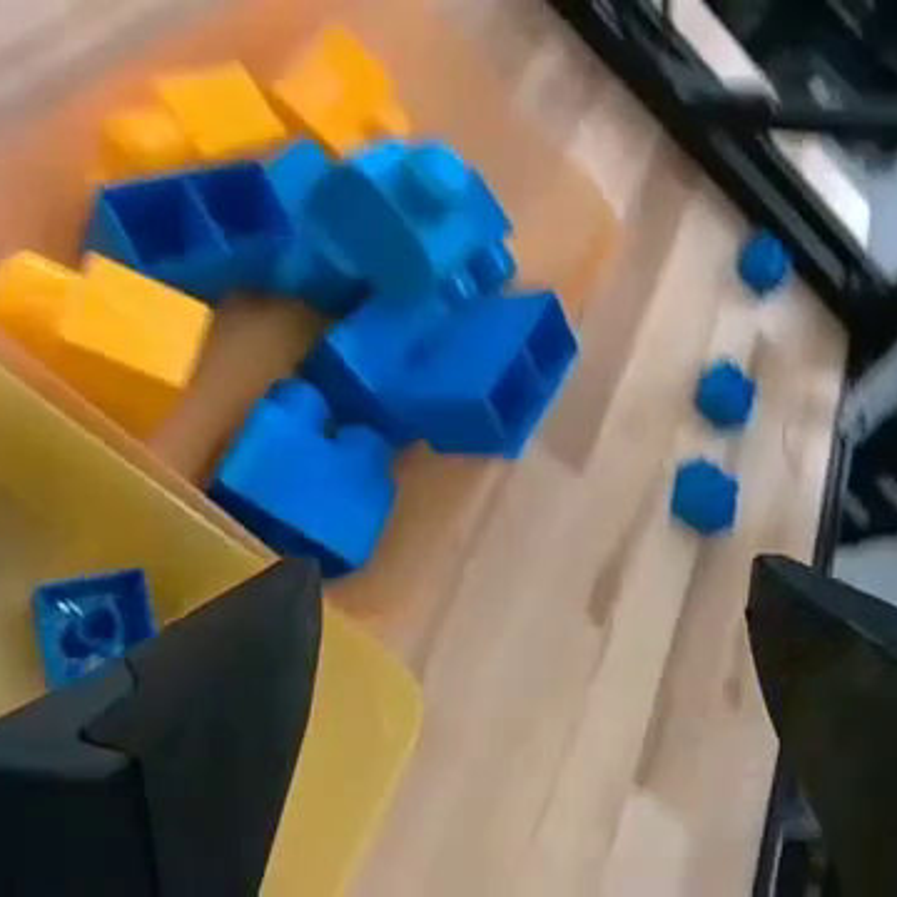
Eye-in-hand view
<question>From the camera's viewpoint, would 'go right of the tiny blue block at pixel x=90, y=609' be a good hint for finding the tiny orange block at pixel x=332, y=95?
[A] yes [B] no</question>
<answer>[A] yes</answer>
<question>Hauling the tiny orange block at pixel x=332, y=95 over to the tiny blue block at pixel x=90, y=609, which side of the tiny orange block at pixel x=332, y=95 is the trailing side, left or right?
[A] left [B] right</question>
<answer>[B] right</answer>
